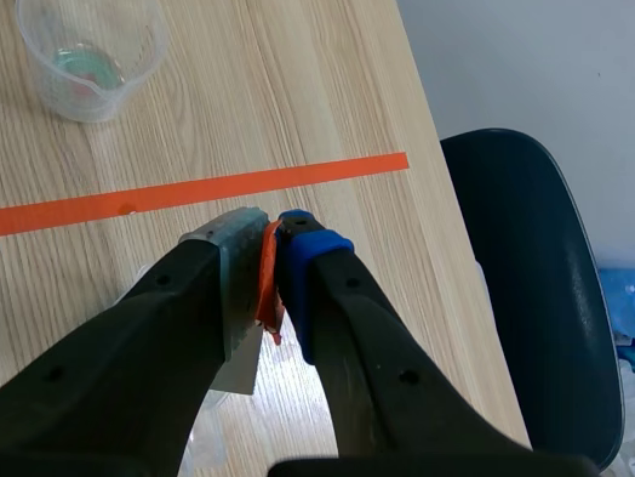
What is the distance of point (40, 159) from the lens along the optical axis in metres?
0.36

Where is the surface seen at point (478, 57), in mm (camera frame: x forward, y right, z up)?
(1076, 372, 419)

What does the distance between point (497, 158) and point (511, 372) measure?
0.893ft

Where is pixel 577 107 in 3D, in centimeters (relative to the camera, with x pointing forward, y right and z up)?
(112.2, 62.8, 31.6)

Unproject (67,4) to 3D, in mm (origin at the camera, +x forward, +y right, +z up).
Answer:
(385, -210, 197)

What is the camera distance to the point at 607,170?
1.30m

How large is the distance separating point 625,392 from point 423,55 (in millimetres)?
1499

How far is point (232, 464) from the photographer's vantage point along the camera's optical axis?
15.47 inches

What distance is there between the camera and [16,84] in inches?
13.99

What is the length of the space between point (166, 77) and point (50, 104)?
0.10 metres

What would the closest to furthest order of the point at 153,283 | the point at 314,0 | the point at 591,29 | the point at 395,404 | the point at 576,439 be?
the point at 395,404 < the point at 153,283 < the point at 314,0 < the point at 576,439 < the point at 591,29

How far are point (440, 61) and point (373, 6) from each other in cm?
60.7

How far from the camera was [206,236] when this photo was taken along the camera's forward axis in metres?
0.11

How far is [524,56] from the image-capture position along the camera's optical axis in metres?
1.03

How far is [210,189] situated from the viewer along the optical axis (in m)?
0.42

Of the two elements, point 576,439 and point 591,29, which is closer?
point 576,439

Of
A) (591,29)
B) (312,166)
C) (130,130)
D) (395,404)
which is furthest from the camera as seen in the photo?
(591,29)

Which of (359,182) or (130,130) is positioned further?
(359,182)

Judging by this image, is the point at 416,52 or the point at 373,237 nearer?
the point at 373,237

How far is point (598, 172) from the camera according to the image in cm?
132.6

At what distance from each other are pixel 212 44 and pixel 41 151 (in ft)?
0.61

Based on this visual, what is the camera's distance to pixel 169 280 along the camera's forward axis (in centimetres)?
9.1

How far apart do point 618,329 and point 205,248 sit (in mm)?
1982
